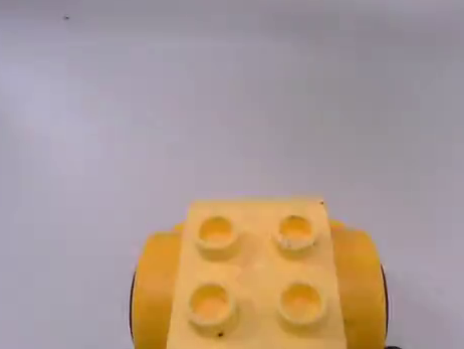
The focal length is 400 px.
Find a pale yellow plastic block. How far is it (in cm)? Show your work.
Location: (255, 291)
Opposite edges: (176, 278), (335, 275)
Apparent span = √((335 - 176)² + (278 - 275)²) = 159 px
Real span ≈ 3.0 cm
Distance = focal length · real span / apparent span = 400 · 3.0 / 159 = 7.5 cm
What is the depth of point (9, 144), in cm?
16.6
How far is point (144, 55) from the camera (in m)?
0.21
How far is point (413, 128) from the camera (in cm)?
18.0
